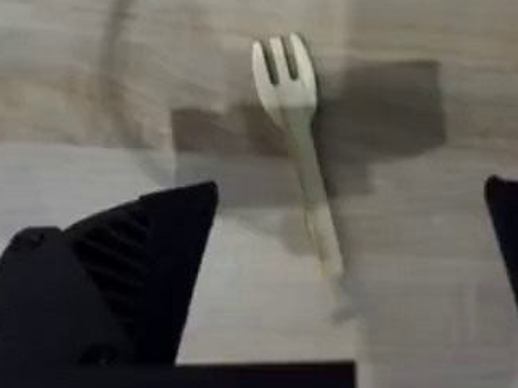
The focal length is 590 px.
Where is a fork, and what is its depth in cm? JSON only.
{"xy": [301, 142], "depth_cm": 26.0}
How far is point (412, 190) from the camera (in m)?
0.274
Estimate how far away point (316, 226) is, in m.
0.271
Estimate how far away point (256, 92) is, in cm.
25.6
